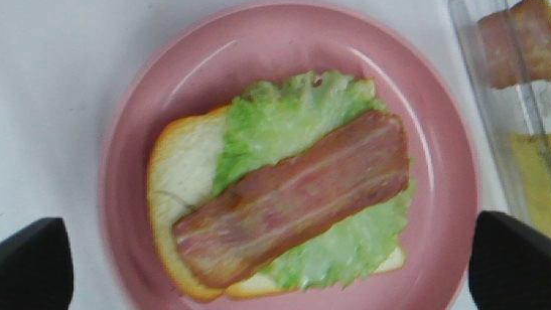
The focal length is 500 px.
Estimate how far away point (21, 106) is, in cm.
24.7
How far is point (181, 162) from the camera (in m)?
0.245
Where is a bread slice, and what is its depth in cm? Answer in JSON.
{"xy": [186, 150], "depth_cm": 24.6}
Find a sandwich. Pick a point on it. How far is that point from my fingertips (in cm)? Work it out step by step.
Where the fingertips would meet: at (270, 249), depth ≈ 12.1 cm
Sandwich: at (280, 190), depth ≈ 25.2 cm
Ahead = object depth - fingertip depth = 25.2 - 12.1 = 13.1 cm
Right of the fingertips ≈ 0.5 cm
Down from the fingertips ≈ 0.5 cm
Total distance = √(ahead² + right² + down²) = √(13.1² + 0.5² + 0.5²) = 13.1 cm
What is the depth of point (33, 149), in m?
0.248
